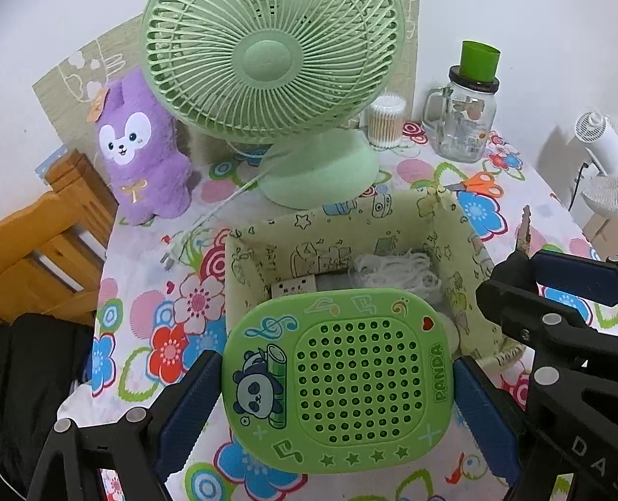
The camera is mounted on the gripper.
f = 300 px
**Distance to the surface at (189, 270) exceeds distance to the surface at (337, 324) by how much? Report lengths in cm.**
Taking the surface at (337, 324) as the reference, the surface at (189, 270) is farther away by 23.6 centimetres.

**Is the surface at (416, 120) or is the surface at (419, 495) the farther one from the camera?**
Between the surface at (416, 120) and the surface at (419, 495), the greater distance from the camera belongs to the surface at (416, 120).

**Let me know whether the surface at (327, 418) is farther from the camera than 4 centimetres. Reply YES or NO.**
YES

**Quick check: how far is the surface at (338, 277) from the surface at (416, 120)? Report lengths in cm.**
Measured point to point, the surface at (338, 277) and the surface at (416, 120) are 36.3 centimetres apart.

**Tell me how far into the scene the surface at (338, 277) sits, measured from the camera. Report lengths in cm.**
The surface at (338, 277) is at a depth of 29.9 centimetres.

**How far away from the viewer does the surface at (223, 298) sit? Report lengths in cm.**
The surface at (223, 298) lies at roughly 31.3 centimetres from the camera.

